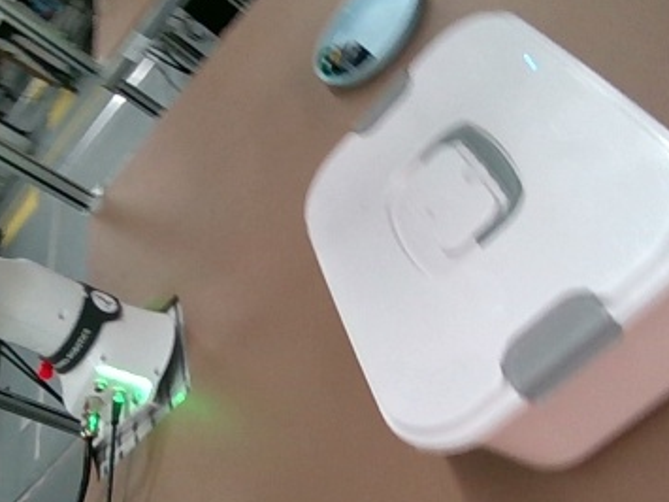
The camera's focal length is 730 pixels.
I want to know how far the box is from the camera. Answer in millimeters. ~463 mm
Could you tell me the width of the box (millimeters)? ~322 mm
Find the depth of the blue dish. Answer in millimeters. ~1019 mm
